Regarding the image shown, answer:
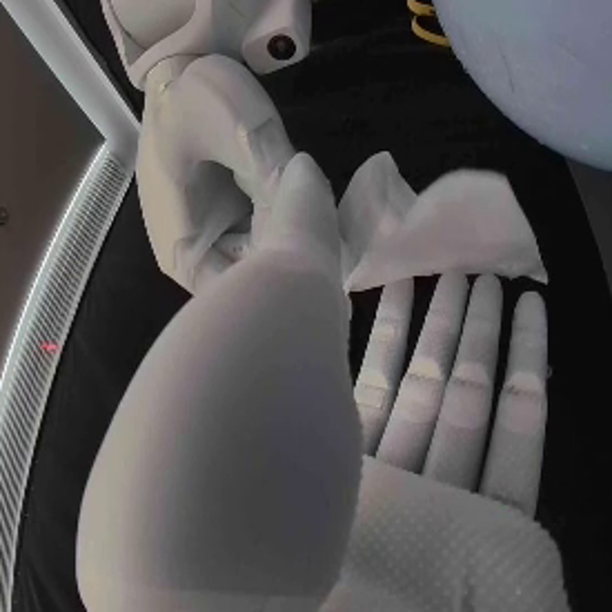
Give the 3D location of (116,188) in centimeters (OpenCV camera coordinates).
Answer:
(-93.1, -46.9, 127.8)

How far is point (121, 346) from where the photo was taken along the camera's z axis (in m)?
0.892

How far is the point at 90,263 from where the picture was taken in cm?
115.5

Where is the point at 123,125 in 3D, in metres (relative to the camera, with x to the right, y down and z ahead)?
(-0.913, -0.728, 1.254)

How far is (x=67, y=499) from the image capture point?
723 millimetres

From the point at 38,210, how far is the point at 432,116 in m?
1.454

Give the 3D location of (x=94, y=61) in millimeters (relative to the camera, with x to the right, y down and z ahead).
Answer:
(-980, -918, 1026)

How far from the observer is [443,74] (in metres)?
0.555

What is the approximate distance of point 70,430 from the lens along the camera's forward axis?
0.840 meters

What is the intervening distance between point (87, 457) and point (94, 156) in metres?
1.082

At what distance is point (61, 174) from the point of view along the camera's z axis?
1.034m

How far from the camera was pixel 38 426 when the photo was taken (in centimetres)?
89.8

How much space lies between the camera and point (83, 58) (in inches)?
38.53

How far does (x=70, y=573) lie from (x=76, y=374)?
0.574 metres

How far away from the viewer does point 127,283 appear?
100.5 cm
